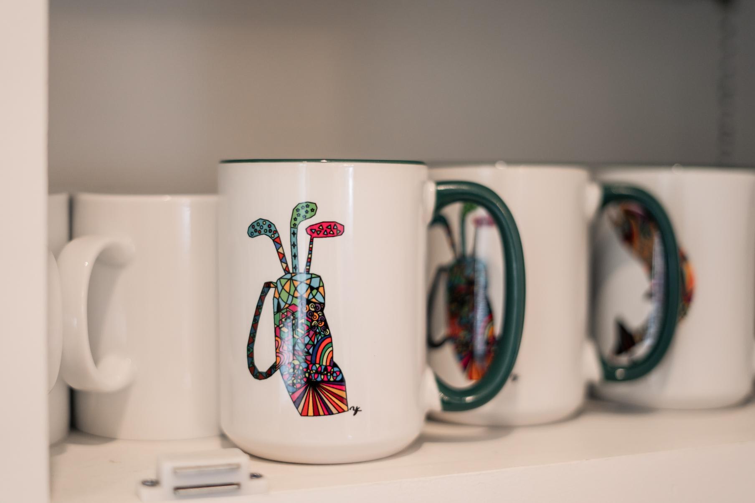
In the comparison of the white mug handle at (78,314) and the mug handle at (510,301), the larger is the mug handle.
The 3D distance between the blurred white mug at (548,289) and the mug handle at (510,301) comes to 3.5 cm.
